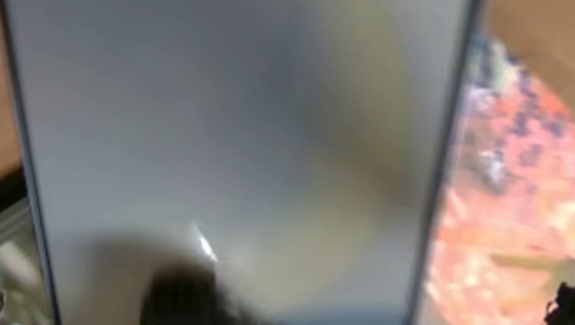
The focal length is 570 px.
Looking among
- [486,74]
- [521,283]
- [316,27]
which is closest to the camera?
[316,27]

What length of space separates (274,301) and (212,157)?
0.108 ft

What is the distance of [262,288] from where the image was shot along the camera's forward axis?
0.110 meters

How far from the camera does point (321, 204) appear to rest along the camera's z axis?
0.326ft

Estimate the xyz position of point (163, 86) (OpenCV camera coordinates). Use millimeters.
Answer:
(-20, -12, 90)

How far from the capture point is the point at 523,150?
0.966 meters

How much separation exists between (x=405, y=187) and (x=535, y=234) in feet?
3.403

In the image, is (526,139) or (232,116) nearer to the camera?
(232,116)

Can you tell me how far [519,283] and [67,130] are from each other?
1.146 meters

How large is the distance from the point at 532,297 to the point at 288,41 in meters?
1.156

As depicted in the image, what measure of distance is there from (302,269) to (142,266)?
30 mm

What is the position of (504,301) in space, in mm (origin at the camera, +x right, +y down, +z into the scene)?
(428, 272, 1151)

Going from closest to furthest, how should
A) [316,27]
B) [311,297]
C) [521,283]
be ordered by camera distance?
[316,27] < [311,297] < [521,283]

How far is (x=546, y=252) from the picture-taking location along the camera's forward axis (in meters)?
1.042

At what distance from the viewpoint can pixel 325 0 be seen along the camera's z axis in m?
0.082

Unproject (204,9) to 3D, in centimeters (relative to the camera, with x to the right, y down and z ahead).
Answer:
(-1.2, -2.3, 8.4)

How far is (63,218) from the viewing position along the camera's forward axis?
0.338 feet

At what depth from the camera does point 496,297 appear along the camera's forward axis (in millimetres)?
1154

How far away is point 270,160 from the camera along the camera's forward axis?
0.096 metres

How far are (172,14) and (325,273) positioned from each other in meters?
0.054

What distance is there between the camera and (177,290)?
0.111 metres

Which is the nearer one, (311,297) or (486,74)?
(311,297)

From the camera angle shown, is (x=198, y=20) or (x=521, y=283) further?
(x=521, y=283)
